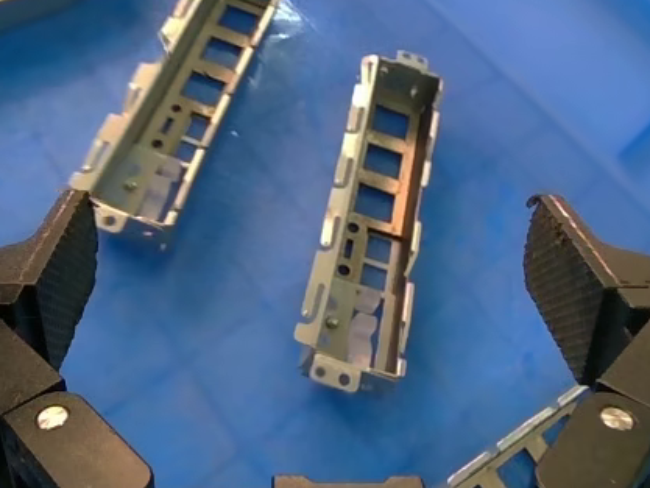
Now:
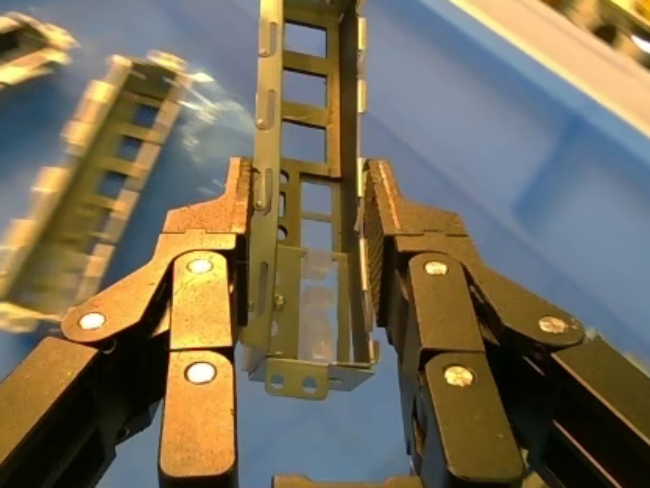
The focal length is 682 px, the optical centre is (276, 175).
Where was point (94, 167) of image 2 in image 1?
[185, 68]
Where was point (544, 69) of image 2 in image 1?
out of view
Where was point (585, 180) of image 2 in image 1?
out of view
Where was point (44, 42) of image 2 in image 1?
out of view
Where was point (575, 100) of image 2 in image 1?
out of view
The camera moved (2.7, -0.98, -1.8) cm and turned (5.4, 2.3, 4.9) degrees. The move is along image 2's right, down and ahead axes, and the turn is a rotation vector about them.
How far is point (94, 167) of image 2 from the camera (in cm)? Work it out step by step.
Match in image 1: (185, 68)
Lens distortion: small
Without the rotation = (185, 68) rotated by (-5.4, -2.3, -4.9) degrees = (152, 142)
Disparity in x = 152 − 94 = 58 px
Pixels from centre = 152 − 276 = -124 px
Depth = (focal length × move right − pixels from centre × move ahead) ÷ disparity = (682 × 2.7 − (-124) × (-1.8)) ÷ 58 = (1841.4 − 223.2) ÷ 58 = 1618.2 ÷ 58 = 27.9 cm
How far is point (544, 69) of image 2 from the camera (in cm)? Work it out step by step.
Match in image 1: out of view, so can't triangulate
Depth by eye ≈ 28.2 cm
